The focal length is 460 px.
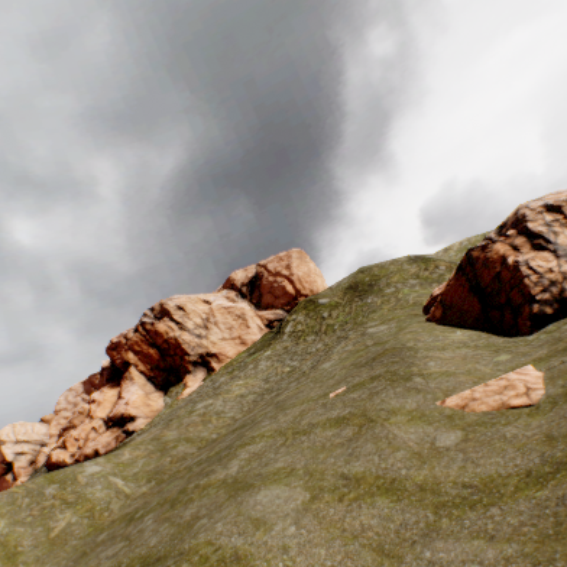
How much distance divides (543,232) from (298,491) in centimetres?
1684

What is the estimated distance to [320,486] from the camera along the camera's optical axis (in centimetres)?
1103

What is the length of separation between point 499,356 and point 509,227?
34.0 feet

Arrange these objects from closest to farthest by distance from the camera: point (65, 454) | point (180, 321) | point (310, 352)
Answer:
point (310, 352) → point (65, 454) → point (180, 321)

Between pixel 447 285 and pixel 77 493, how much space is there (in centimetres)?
2155

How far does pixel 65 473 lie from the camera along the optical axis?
2265cm

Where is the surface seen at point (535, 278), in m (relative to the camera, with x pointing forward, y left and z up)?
(18.68, -10.46, 0.11)

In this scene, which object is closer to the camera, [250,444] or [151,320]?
[250,444]

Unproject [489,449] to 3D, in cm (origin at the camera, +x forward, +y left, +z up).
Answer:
(999, -476, -385)

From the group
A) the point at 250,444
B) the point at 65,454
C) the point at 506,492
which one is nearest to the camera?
the point at 506,492

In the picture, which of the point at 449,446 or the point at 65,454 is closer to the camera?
the point at 449,446

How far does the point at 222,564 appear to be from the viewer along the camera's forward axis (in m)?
9.09

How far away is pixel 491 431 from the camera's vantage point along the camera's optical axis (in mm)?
10747

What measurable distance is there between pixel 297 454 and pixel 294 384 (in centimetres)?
1375

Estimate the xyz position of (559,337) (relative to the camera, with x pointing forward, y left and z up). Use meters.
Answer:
(14.96, -9.32, -1.90)

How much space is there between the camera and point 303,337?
40.1 meters

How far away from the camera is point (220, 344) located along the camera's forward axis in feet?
164

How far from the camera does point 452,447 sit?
10.9 meters

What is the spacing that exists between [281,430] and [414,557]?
9691mm

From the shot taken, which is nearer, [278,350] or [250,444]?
[250,444]

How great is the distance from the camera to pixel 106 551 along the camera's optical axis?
1419cm

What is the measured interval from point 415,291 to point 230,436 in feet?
70.4

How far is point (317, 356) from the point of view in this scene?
3313 cm
